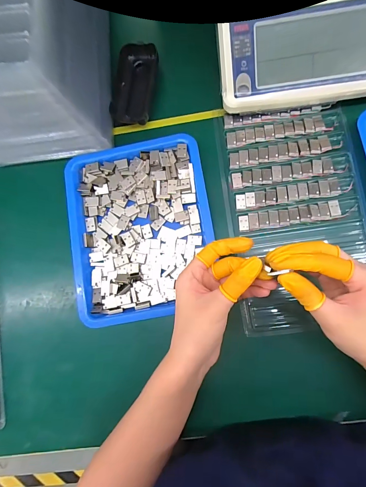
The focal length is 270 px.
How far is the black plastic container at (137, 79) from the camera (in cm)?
37.3
